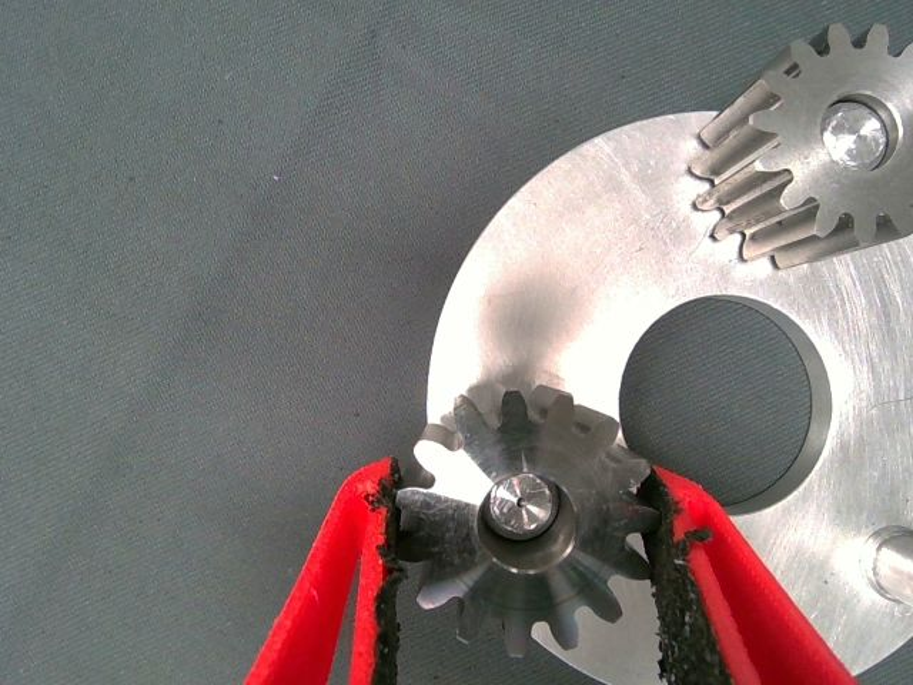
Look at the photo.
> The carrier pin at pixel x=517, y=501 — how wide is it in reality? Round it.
1 centimetre, roughly.
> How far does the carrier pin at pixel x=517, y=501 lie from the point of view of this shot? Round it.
8 centimetres.
